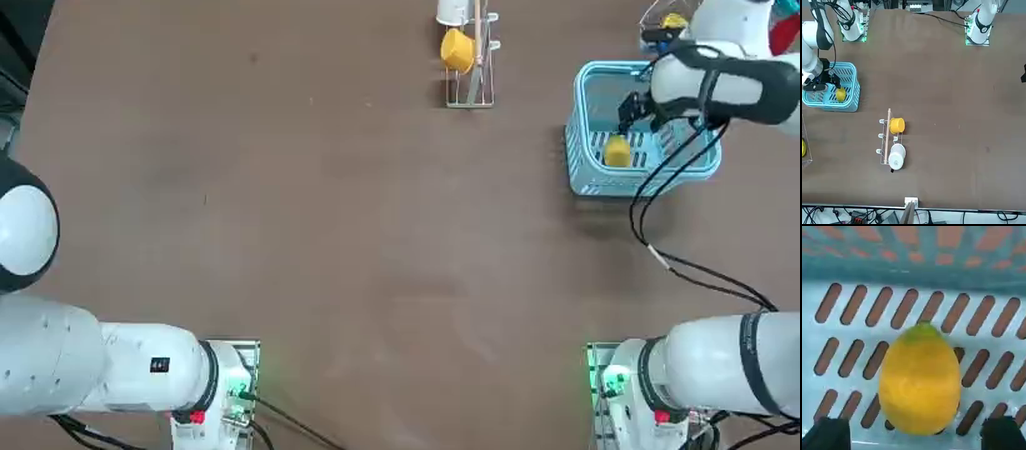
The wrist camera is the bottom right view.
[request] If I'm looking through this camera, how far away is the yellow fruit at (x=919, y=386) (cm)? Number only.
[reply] 22.1
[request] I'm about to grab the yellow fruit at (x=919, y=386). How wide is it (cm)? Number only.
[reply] 6.2
